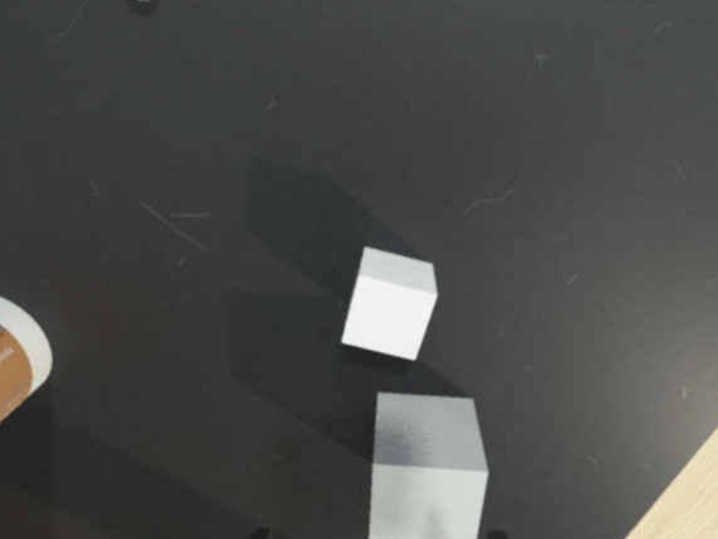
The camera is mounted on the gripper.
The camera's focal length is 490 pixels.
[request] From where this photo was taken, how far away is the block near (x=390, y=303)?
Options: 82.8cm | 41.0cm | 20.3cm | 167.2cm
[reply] 20.3cm
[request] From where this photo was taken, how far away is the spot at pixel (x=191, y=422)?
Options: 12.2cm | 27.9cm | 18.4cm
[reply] 27.9cm
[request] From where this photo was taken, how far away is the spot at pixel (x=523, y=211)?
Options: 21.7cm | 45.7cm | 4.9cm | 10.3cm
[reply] 21.7cm
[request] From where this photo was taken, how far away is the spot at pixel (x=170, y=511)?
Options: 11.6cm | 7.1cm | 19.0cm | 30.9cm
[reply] 30.9cm
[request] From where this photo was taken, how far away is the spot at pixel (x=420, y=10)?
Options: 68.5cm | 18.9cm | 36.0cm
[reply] 18.9cm
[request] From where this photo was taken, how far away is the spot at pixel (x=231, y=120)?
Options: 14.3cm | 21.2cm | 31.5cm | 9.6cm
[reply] 21.2cm
